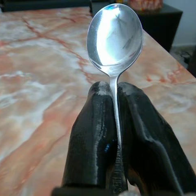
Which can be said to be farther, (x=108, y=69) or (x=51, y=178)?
(x=51, y=178)

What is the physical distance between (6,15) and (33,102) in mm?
658

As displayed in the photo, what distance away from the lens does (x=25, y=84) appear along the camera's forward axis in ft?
0.906

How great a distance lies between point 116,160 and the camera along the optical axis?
69 millimetres

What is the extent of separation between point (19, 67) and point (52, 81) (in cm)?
9.6

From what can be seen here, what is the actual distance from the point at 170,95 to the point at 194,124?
5.8 centimetres

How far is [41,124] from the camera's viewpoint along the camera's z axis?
0.207 metres

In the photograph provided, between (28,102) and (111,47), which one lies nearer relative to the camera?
(111,47)

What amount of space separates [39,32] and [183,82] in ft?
1.333

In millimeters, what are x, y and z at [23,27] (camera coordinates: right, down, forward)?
(-242, -227, 516)

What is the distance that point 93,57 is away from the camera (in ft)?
0.405

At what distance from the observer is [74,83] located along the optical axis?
0.277 m

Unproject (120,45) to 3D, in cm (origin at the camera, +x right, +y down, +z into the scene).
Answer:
(1.6, -3.7, 11.8)

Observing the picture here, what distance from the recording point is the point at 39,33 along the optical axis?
467mm

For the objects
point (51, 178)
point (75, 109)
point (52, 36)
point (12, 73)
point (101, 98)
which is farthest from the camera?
point (52, 36)

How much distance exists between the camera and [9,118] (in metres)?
0.215

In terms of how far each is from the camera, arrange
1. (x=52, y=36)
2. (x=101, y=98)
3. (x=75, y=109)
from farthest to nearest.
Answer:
(x=52, y=36)
(x=75, y=109)
(x=101, y=98)

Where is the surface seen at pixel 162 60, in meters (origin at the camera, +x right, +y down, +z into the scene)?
(0.128, -0.075, 0.337)

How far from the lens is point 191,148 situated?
7.34 inches

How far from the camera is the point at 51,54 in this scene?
0.359 metres

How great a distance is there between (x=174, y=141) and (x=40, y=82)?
0.255 meters

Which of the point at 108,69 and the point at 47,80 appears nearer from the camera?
the point at 108,69

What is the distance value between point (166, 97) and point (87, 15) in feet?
1.549
